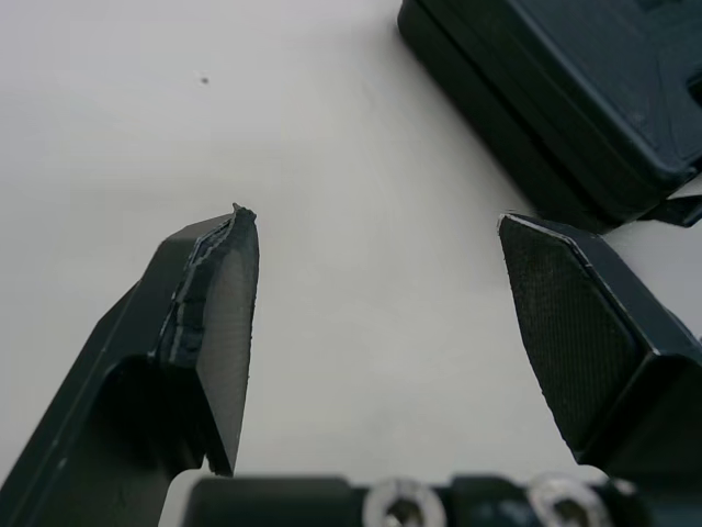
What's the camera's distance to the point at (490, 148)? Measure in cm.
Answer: 23.2 centimeters
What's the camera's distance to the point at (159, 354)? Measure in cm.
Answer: 5.5 centimeters
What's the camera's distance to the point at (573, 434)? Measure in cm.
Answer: 7.0 centimeters
